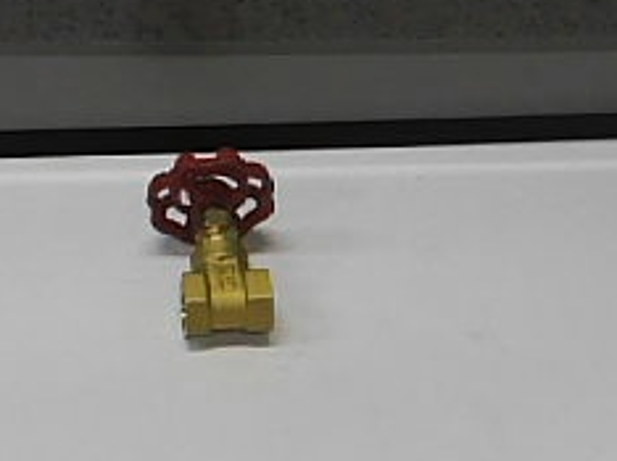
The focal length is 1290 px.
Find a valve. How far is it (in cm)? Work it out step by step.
Location: (212, 201)
Endpoints: (210, 156), (210, 333)
Apparent span = 333 − 156 = 177 px
Physical span ≈ 7.3 cm
Distance from the camera = focal length × physical span ÷ apparent span = 1290 × 7.3 ÷ 177 = 53.2 cm
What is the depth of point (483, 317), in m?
0.522
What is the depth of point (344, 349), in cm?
50.3
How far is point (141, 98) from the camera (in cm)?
58.3
